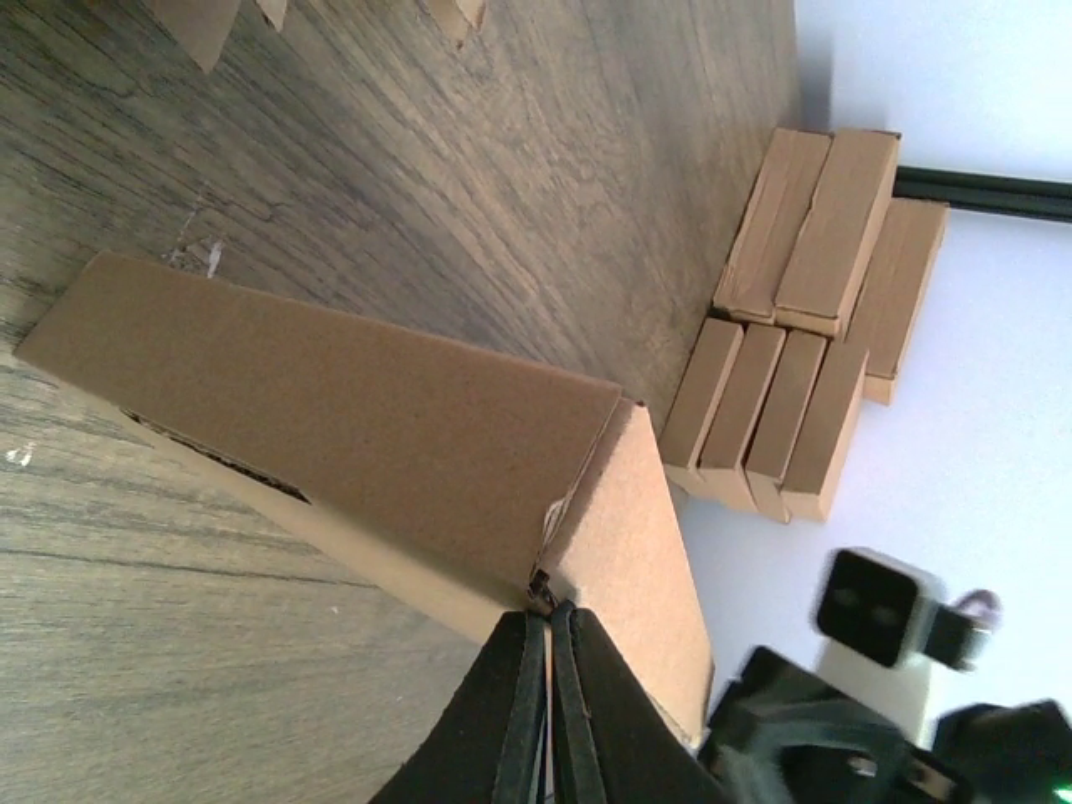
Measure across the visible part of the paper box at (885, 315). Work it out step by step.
Real size ~ 18.9 cm
Edges: (864, 383), (921, 201)
Size in pixels = sqrt((921 - 864)**2 + (383 - 201)**2) = 191 px
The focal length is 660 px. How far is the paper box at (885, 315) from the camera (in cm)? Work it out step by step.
Depth = focal length * real size / size in pixels = 660 * 18.9 / 191 = 65.3 cm
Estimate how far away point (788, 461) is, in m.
0.541
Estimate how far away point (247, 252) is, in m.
0.180
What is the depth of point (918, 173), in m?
0.741
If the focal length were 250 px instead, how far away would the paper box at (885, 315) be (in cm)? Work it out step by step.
Depth = focal length * real size / size in pixels = 250 * 18.9 / 191 = 24.7 cm
